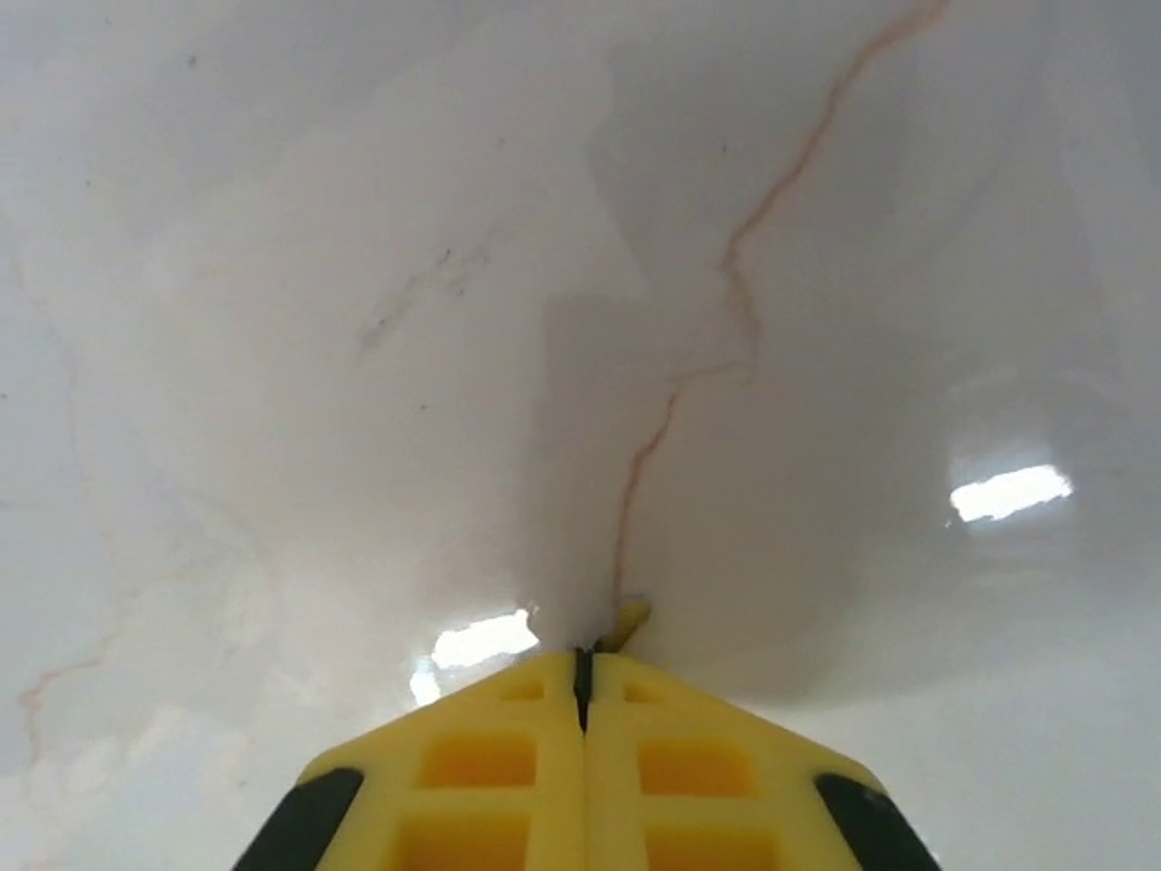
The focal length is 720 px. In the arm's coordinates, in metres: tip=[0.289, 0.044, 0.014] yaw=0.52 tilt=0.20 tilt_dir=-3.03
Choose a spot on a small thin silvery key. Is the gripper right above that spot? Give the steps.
Small thin silvery key: at (626, 623)
Spot straight below the gripper: (591, 674)
Error right in the picture ≈ 0.004 m
Error up in the picture ≈ 0.009 m
Picture right, in the arm's axes = (cos(yaw), sin(yaw)) = (cos(0.52), sin(0.52)) = (0.868, 0.497)
Picture up, in the arm's axes = (-sin(yaw), cos(yaw)) = (-0.497, 0.868)
Move = error right · picture right + error up · picture up = 0.004 · (0.868, 0.497) + 0.009 · (-0.497, 0.868) = (-0.001, 0.010) m
Goal = tip + move = (0.289, 0.044) + (-0.001, 0.010) = (0.288, 0.054) m
Distance to move = √((-0.001)² + 0.010²) = 0.010 m
Lined up (within 0.02 m)? 0.010 < 0.02, so yes
